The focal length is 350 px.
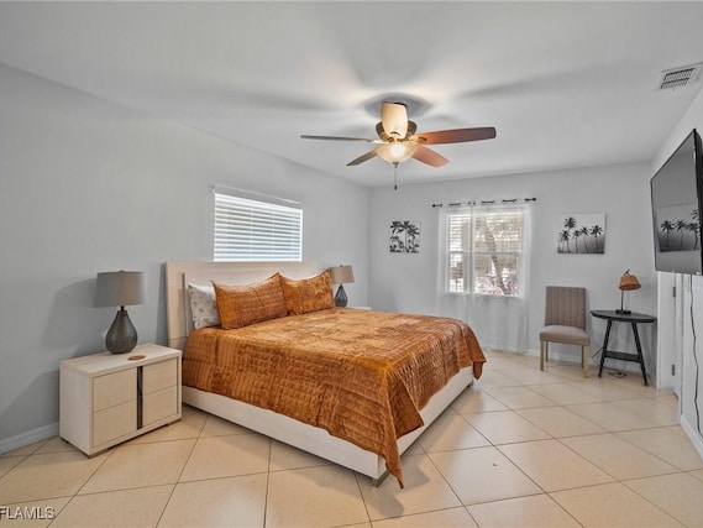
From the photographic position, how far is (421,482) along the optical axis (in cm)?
206

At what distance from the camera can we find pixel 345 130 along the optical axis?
3.27m

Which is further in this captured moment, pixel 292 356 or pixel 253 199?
pixel 253 199

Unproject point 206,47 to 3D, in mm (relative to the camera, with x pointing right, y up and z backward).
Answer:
(-832, 1250, -2059)

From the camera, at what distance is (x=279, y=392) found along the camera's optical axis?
7.98 feet

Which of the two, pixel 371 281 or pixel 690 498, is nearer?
pixel 690 498

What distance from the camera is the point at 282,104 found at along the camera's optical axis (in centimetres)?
277

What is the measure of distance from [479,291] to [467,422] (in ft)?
8.44

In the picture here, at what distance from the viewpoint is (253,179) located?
158 inches

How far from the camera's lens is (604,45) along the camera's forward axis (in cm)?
189

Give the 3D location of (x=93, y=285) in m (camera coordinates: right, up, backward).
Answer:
(-1.96, -0.16, -2.74)

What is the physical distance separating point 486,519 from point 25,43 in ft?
12.0

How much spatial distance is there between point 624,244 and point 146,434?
524cm

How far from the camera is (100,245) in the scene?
9.17 ft

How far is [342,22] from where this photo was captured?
70.5 inches

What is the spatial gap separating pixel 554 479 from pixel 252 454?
1905mm

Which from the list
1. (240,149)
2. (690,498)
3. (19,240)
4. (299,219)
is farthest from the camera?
(299,219)

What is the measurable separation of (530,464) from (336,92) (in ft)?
9.29

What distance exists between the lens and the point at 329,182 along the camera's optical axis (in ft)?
16.9

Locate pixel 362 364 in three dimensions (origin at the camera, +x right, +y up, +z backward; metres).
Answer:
(0.07, -0.62, -2.16)

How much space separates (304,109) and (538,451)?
3061 mm

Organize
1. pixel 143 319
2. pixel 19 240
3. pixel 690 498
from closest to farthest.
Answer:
pixel 690 498, pixel 19 240, pixel 143 319

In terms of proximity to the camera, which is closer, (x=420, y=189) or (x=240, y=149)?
(x=240, y=149)
